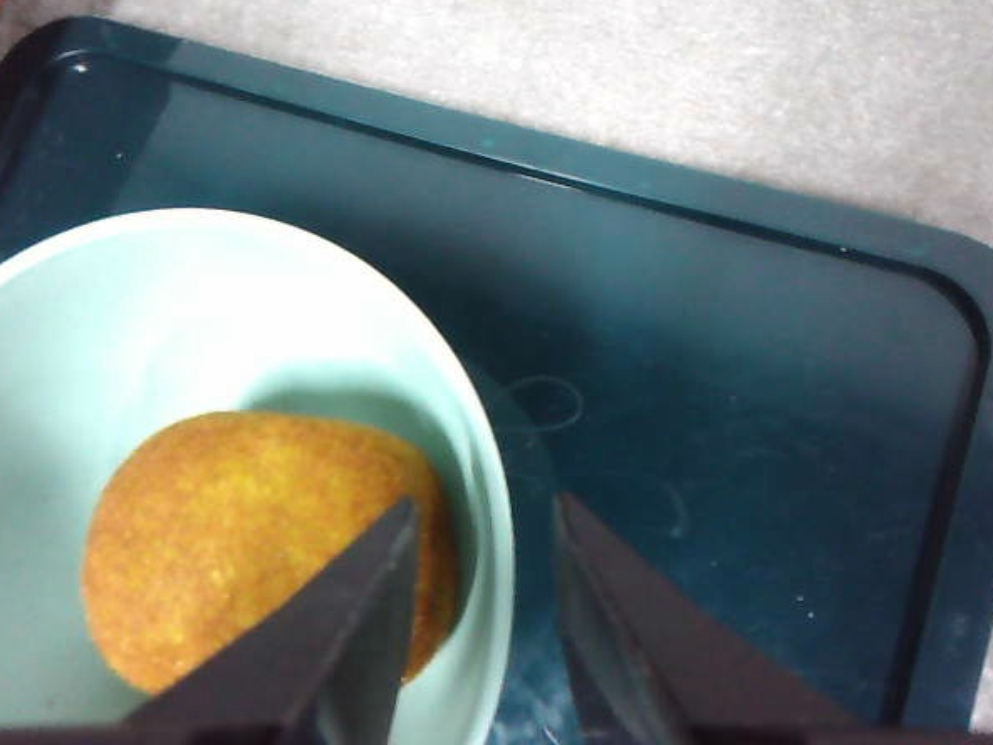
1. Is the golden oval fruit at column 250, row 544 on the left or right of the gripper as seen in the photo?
left
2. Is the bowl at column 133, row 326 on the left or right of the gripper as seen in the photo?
left
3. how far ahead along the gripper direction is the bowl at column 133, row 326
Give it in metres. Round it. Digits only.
0.04
